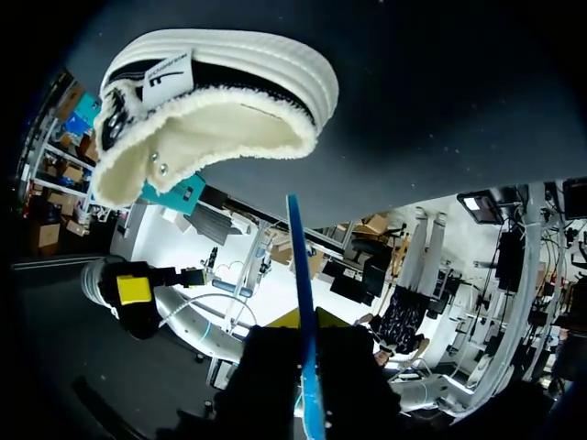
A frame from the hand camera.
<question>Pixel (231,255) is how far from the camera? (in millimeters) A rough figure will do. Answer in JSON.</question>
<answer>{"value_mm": 3253}</answer>
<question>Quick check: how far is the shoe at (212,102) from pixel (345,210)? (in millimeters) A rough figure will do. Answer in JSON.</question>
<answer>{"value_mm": 299}</answer>
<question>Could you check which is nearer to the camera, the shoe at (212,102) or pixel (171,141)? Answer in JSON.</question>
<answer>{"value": "shoe at (212,102)"}</answer>
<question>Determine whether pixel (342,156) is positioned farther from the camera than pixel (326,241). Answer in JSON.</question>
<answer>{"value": false}</answer>
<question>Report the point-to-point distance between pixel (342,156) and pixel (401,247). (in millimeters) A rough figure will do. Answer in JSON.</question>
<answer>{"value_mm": 2791}</answer>
